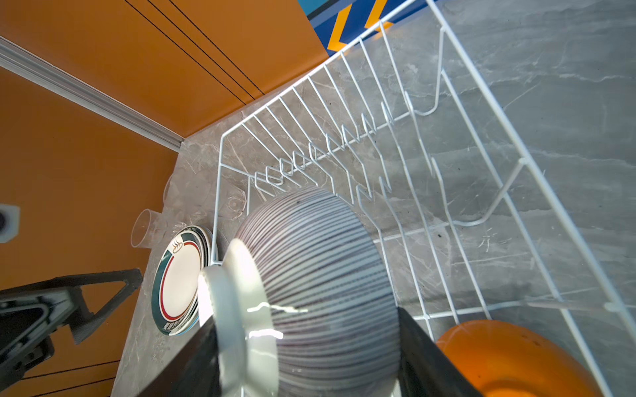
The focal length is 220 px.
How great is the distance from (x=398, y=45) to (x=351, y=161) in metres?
0.207

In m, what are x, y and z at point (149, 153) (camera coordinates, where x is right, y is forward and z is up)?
(-0.527, 0.728, 0.120)

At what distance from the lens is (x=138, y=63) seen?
536mm

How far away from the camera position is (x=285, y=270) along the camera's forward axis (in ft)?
0.276

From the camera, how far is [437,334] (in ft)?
0.754

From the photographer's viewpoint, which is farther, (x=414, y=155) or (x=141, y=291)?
(x=141, y=291)

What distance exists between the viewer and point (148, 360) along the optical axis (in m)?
0.485

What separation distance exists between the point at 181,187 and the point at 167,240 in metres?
0.148

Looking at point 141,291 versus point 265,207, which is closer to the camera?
point 265,207

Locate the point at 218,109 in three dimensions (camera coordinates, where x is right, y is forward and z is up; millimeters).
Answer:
(-275, 664, 232)

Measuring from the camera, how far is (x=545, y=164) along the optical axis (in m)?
0.225

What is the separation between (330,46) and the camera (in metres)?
0.475

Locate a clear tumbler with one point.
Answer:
(148, 229)

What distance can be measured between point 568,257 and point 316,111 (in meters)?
0.384

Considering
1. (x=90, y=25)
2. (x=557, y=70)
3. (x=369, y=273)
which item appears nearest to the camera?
(x=369, y=273)

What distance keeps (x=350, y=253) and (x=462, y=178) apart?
0.244m

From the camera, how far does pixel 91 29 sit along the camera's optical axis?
0.466 meters

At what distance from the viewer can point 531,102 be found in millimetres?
248
